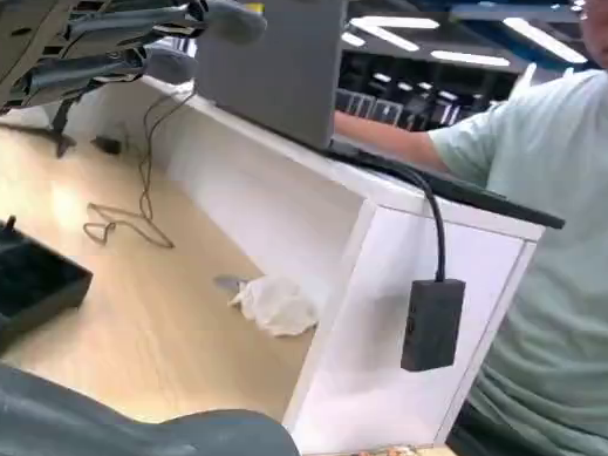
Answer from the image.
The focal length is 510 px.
For the spot at (390, 265) versus the spot at (574, 252), the deeper object is the spot at (574, 252).
Measured from the camera, the spot at (600, 230) is 65.9 cm away.
Seen from the camera, the spot at (471, 239) lies at a depth of 44.2 cm.
Subtracting the depth of the spot at (586, 403) from that of the spot at (137, 106) gives 70.6 cm.
A straight line from the spot at (574, 252) to the spot at (569, 291) would be 4.9 cm long.
By my estimate, the spot at (569, 291) is 67.7 cm from the camera.
The Euclidean distance from the spot at (600, 230) to the spot at (586, 403) measures 21.4 cm.
